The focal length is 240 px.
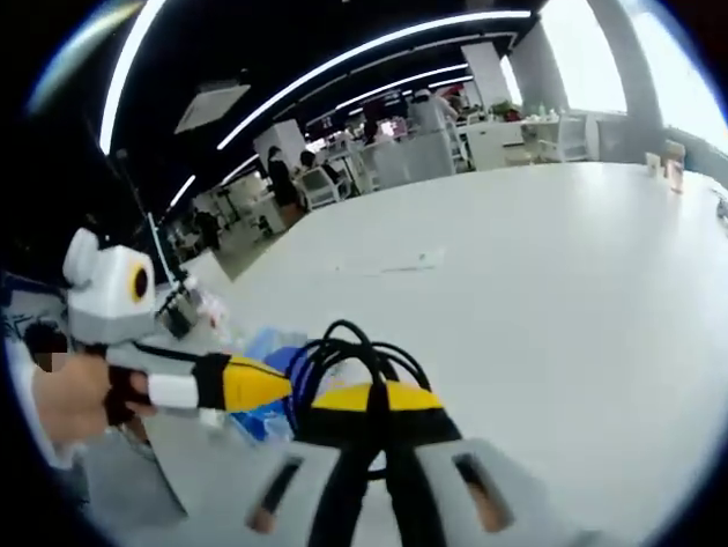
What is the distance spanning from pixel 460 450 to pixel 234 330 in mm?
513

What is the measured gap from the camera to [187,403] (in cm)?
9.7

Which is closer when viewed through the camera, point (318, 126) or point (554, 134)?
point (554, 134)

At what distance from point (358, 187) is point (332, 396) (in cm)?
371.2

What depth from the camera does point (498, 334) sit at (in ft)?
0.834

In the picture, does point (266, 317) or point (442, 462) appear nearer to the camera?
point (442, 462)

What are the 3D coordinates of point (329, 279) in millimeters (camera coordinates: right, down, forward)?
(-76, 13, 536)

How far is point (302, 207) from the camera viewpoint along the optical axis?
11.627 ft

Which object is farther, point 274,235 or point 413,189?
point 274,235

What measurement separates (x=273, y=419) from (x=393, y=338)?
0.623 ft

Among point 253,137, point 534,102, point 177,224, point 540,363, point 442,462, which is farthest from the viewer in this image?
point 253,137

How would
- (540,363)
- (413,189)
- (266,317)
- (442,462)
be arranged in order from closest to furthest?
1. (442,462)
2. (540,363)
3. (266,317)
4. (413,189)

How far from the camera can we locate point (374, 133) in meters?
2.486

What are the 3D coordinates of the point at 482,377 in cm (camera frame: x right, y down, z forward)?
(12.7, 11.2, 22.1)

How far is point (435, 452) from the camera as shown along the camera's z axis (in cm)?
5.2

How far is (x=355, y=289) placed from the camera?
0.462 metres

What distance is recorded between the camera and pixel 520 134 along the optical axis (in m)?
3.406

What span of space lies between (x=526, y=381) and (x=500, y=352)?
5.0cm

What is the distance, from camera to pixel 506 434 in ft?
0.518

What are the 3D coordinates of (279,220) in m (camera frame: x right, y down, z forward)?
(-1.554, -0.972, 4.170)

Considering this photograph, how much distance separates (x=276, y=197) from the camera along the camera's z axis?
3507 millimetres

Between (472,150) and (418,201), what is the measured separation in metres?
2.295

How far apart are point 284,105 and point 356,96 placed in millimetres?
1710
